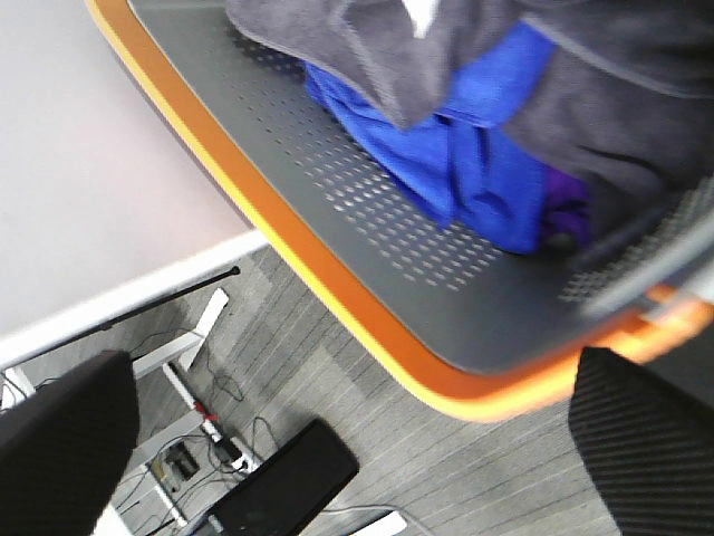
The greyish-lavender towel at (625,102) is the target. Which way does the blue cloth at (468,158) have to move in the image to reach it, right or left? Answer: right
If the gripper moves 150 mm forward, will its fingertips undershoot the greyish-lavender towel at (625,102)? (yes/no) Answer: yes
